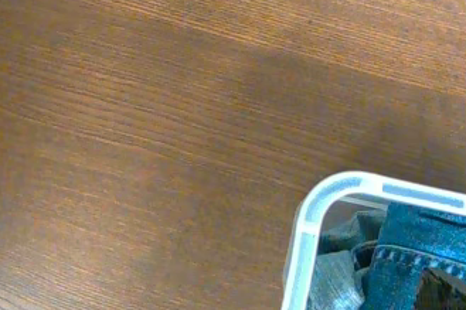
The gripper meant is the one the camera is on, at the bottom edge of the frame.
Query: Find: distance between gripper tips and the container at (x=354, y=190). Reply in plain English.
Result: The distance separating the container from the fingertips is 14.7 cm.
